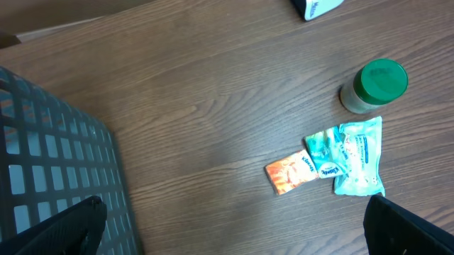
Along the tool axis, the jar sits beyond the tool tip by 25.5 cm.
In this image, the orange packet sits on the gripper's right.
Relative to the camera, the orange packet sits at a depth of 37.4 cm.
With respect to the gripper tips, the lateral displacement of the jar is 22.0 cm to the right.
